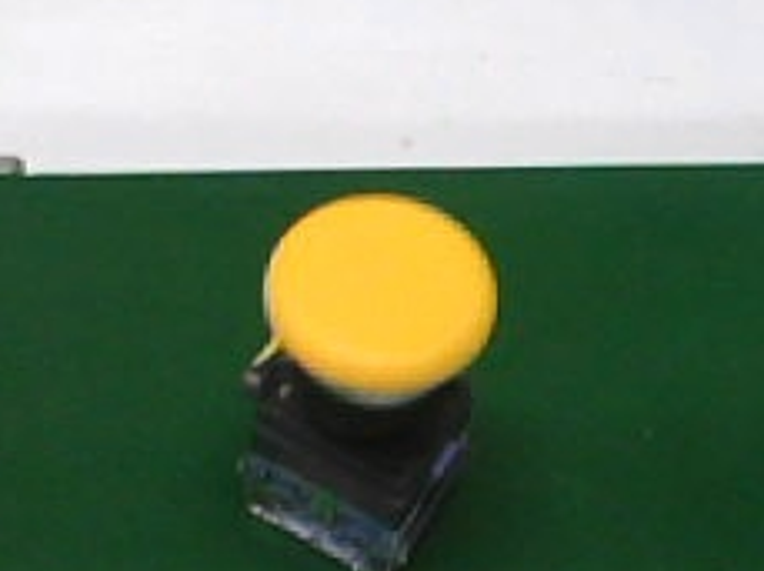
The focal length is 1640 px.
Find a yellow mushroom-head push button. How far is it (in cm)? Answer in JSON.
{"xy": [375, 288], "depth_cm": 27.4}
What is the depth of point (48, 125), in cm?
46.2
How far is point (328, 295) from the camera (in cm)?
27.2
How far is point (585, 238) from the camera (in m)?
0.374
